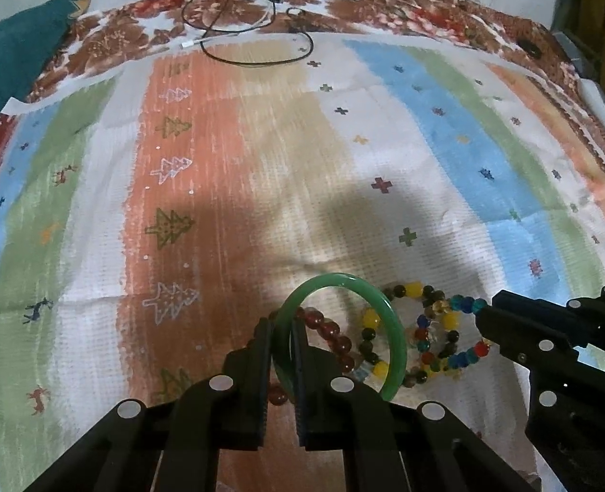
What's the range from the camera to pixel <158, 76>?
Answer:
340 mm.
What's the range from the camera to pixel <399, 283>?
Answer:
214 mm.
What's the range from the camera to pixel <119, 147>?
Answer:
266 mm.
